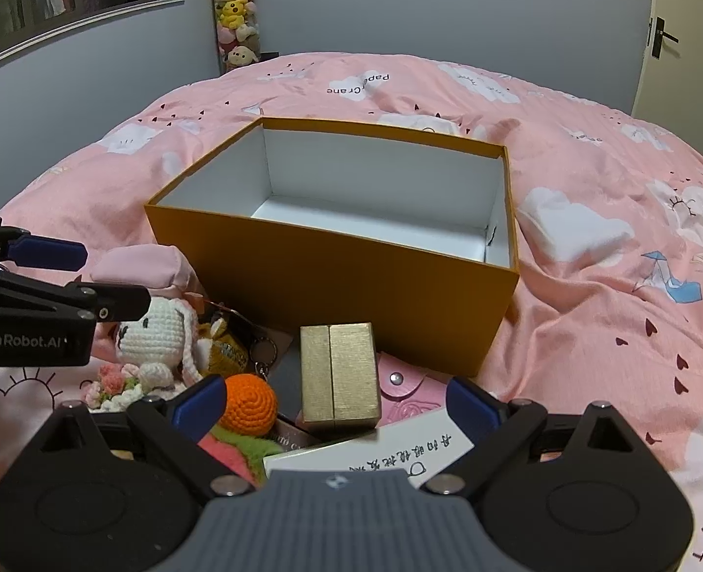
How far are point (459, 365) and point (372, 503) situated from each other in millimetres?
249

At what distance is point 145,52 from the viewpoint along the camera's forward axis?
1.367 m

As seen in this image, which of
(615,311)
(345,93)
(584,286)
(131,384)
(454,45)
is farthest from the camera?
(454,45)

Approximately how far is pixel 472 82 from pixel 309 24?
5.112 feet

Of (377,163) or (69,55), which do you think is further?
(69,55)

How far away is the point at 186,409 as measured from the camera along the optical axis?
0.102 metres

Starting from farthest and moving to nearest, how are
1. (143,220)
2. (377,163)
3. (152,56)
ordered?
(152,56)
(377,163)
(143,220)

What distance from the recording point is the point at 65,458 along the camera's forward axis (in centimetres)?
4.8

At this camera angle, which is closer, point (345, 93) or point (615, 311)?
point (615, 311)

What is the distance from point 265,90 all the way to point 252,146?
52.6 centimetres

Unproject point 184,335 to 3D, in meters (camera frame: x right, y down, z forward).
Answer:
(-0.115, 0.034, 0.233)

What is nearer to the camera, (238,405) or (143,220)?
(238,405)

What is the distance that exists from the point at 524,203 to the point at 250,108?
0.611 metres

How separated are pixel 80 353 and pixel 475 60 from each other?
7.407 ft

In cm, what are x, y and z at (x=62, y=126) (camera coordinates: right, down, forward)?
(-119.5, -67.5, 106.0)

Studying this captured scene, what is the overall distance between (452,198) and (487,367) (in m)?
0.215

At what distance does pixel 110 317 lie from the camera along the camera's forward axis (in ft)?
0.477

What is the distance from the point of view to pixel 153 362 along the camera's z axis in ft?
0.691

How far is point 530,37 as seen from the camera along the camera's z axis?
5.020 ft

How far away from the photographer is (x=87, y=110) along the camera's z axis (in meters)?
1.163

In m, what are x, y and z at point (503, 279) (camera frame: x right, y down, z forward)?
(0.093, -0.004, 0.212)

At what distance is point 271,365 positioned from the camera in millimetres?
313

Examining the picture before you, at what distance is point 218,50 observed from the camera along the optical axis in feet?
6.323
